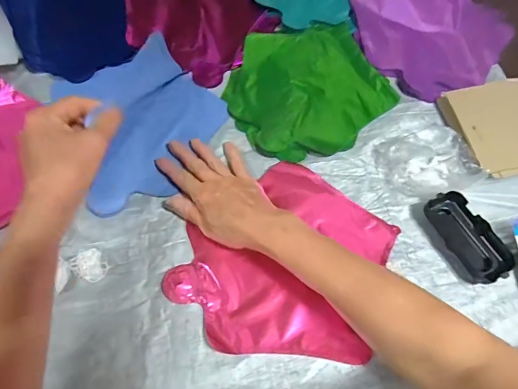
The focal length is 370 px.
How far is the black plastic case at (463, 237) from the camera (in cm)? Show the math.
Edges: (437, 194), (496, 280)
Real size ~ 12.3 cm
Apparent size = sqrt((496 - 437)**2 + (280 - 194)**2) = 104 px
Distance = focal length * real size / apparent size = 370 * 12.3 / 104 = 43.8 cm
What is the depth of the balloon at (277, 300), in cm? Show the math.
Edges: (186, 230), (400, 230)
Real size ~ 24.5 cm
Apparent size = 400 - 186 = 214 px
Distance = focal length * real size / apparent size = 370 * 24.5 / 214 = 42.4 cm
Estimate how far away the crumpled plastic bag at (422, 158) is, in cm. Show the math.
Edges: (373, 149), (486, 177)
Real size ~ 15.2 cm
Apparent size = sqrt((486 - 373)**2 + (177 - 149)**2) = 116 px
Distance = focal length * real size / apparent size = 370 * 15.2 / 116 = 48.5 cm
